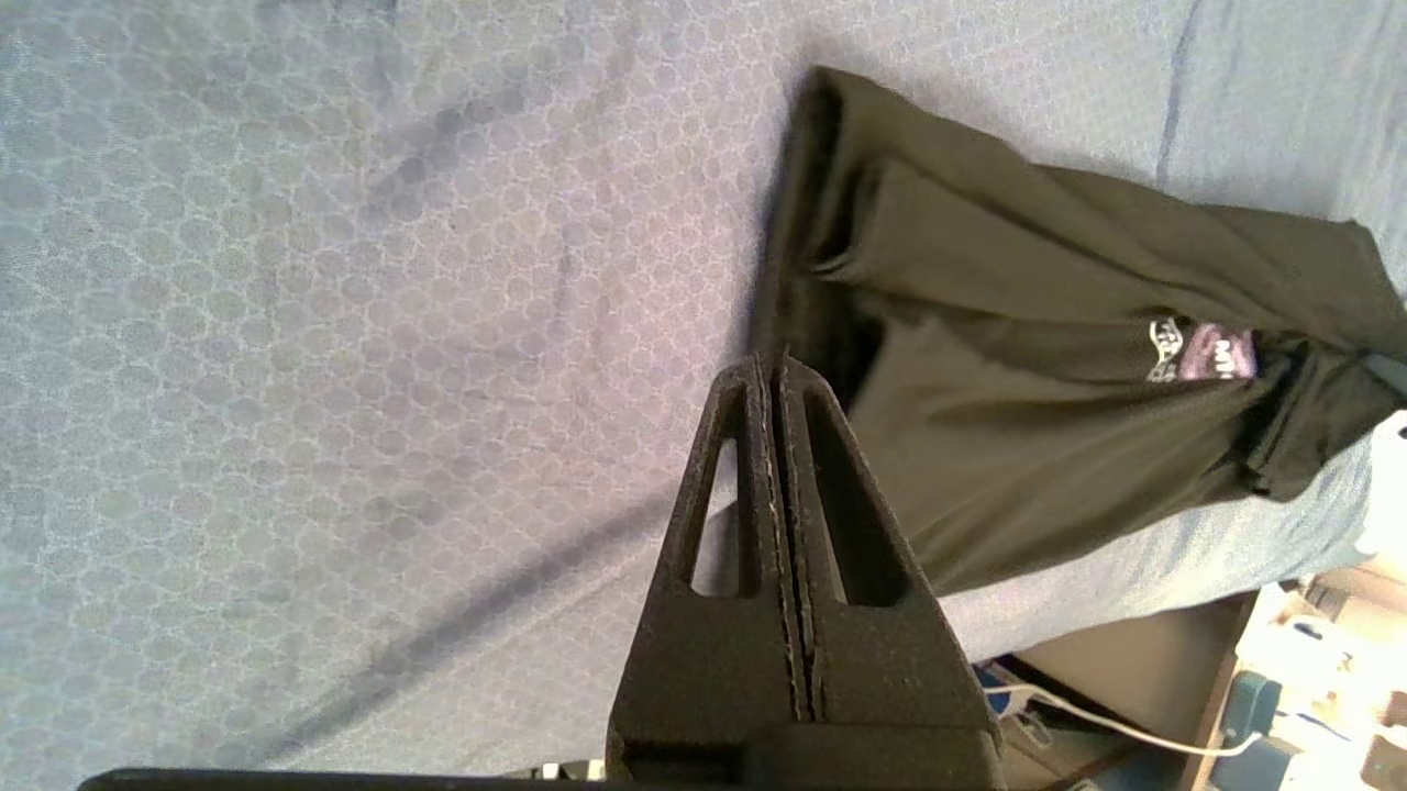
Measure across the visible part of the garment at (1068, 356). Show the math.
Actual span ≈ 19.5 cm
Endpoints: (1003, 577), (1121, 181)
Span in pixels = √((1121 - 1003)² + (577 - 181)²) = 413 px
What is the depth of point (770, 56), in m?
0.211
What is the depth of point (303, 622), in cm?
18.2
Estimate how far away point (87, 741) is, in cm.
15.9
